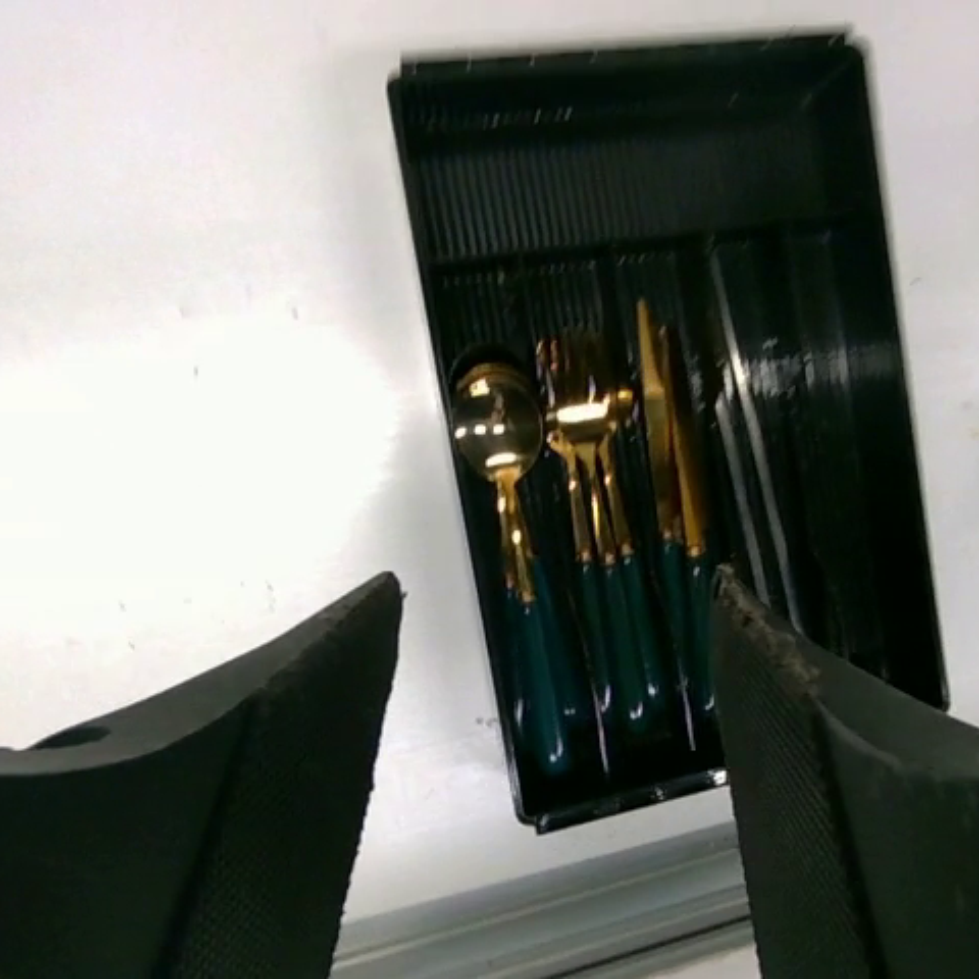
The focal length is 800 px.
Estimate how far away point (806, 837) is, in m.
0.08
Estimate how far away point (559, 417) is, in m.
0.37
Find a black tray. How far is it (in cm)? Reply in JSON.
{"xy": [698, 182], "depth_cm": 39.5}
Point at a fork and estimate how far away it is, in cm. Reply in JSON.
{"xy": [590, 406], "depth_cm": 36.8}
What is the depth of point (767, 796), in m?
0.10
